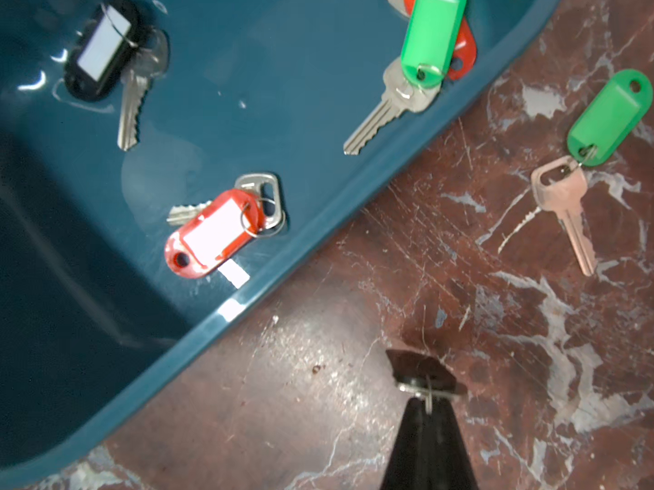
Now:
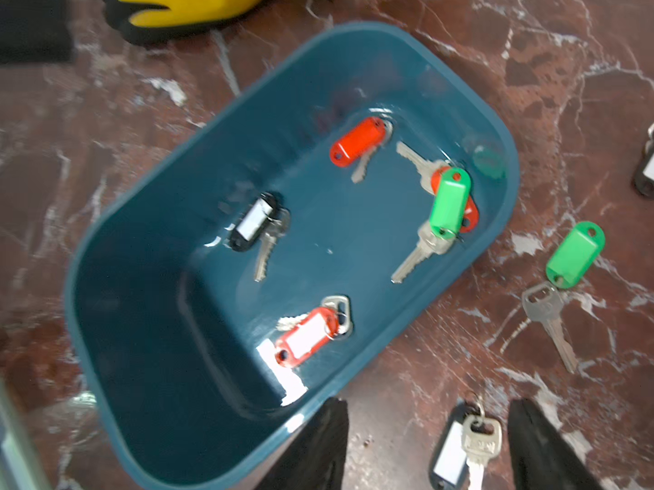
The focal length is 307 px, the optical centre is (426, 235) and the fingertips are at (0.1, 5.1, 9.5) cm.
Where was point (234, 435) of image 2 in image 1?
[111, 369]
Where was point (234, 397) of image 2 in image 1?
[108, 319]
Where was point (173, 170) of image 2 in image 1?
out of view
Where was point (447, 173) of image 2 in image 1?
out of view
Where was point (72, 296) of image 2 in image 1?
out of view
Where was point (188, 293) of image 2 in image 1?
[5, 167]
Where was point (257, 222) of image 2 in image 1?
[110, 51]
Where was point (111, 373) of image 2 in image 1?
out of view
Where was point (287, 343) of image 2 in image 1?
[186, 243]
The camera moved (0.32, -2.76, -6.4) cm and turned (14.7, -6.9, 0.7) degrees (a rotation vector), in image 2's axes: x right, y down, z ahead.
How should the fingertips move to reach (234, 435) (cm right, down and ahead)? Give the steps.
Match in image 1: (111, 369)
Lens distortion: small
Corrected for the turn = (111, 369) rotated by (-14.7, 6.9, -0.7) degrees = (141, 457)
Disparity in x = 141 − 234 = -93 px
Pixels from centre = 141 − 426 = -285 px
Depth = (focal length × move right − pixels from centre × move ahead) / disparity = (307 × 0.32 − (-285) × (-6.4)) / (-93) = (98.24 − 1824) / (-93) = -1725.76 / (-93) = 18.6 cm
Right of the camera ≈ -11.7 cm
Down from the camera ≈ 11.4 cm
From the fingertips = (right, down, depth) − fingertips = (-11.7, 11.4, 18.6) − (0.1, 5.1, 9.5) = (-11.8, 6.3, 9.1) cm
Is that point where the fingertips would close? no
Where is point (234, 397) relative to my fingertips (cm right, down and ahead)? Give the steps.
Match in image 1: (108, 319)
Lens distortion: small
Corrected for the turn = (108, 319) rotated by (-14.7, 6.9, -0.7) degrees = (150, 400)
Disparity in x = 150 − 234 = -84 px
Pixels from centre = 150 − 426 = -276 px
Depth = (focal length × move right − pixels from centre × move ahead) / disparity = (307 × 0.32 − (-276) × (-6.4)) / (-84) = (98.24 − 1766.4) / (-84) = -1668.16 / (-84) = 19.9 cm
Right of the camera ≈ -12.4 cm
Down from the camera ≈ 9.8 cm
From the fingertips = (right, down, depth) − fingertips = (-12.4, 9.8, 19.9) − (0.1, 5.1, 9.5) = (-12.5, 4.7, 10.4) cm
Is that point where the fingertips would close? no
